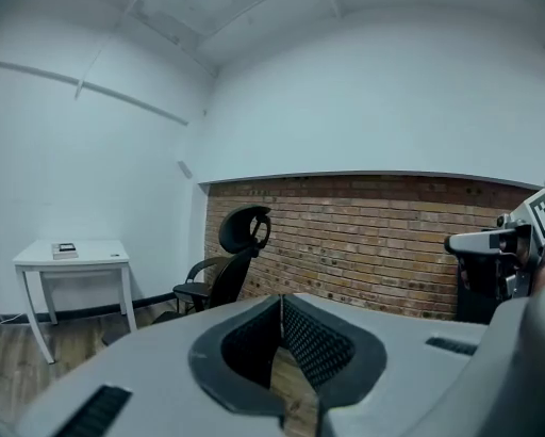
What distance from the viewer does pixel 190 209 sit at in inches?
68.71

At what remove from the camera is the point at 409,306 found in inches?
29.48

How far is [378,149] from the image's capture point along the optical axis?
799mm

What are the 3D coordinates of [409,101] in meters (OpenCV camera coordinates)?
(0.847, -0.729, 0.675)

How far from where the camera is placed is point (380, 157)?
79.4 cm

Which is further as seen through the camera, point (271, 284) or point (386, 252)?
point (271, 284)

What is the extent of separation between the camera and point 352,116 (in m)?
0.88

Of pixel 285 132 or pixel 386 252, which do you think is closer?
pixel 386 252

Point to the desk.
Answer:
(73, 258)

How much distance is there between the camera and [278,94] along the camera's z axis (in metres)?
1.22

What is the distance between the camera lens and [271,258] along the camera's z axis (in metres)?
1.32

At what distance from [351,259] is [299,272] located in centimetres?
39.9

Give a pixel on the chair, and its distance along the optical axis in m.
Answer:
(226,264), 0.401 m

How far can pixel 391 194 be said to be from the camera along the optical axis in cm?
85.7

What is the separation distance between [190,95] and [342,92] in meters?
1.79

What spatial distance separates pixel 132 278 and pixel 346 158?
222.4 cm

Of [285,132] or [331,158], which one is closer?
[331,158]

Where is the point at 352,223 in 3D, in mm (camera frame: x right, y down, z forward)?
(527, 33, 987)

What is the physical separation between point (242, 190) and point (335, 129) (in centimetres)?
99.7
